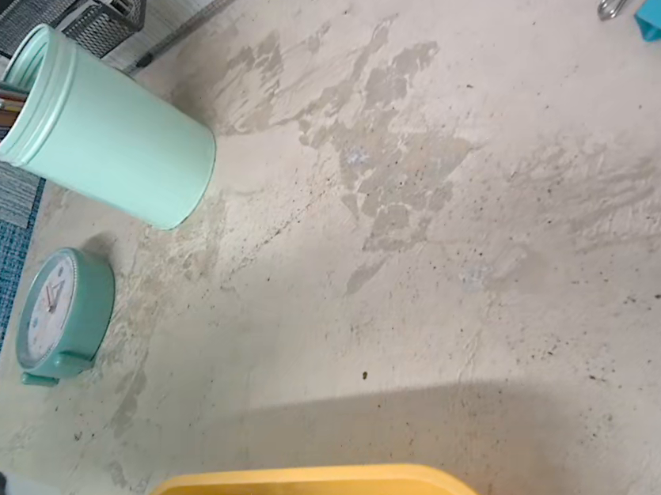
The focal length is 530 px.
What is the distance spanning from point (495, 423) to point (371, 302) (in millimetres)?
107

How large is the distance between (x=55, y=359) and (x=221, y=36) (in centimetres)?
35.1

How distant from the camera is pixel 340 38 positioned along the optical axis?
0.448 m

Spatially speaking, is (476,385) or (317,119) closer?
(476,385)

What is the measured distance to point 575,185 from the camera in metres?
0.277

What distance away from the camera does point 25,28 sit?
0.702 m

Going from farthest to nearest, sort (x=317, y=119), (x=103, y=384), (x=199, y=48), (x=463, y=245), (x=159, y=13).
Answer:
(x=159, y=13)
(x=199, y=48)
(x=103, y=384)
(x=317, y=119)
(x=463, y=245)

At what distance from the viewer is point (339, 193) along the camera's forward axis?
38.9 centimetres

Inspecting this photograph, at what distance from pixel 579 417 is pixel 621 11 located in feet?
0.673

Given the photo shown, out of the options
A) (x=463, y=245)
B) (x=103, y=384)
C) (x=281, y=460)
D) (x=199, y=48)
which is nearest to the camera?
(x=463, y=245)

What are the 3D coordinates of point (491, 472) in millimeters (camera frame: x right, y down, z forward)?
(79, 103, 256)

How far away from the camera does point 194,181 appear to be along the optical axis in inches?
19.60

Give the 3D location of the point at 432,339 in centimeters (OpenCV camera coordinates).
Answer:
(5.9, 4.9, 30.1)

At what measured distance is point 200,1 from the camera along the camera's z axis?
0.650 m

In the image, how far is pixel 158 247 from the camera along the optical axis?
20.80 inches

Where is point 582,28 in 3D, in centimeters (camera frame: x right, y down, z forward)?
(14.4, -11.6, 30.4)

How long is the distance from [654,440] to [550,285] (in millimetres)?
80

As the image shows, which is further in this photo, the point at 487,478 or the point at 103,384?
the point at 103,384

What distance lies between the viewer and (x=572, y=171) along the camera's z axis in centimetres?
28.0

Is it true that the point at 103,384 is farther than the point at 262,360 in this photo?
Yes

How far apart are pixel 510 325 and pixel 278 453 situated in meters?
0.171

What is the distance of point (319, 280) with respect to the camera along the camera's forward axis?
0.374 meters

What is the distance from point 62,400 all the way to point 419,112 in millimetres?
452
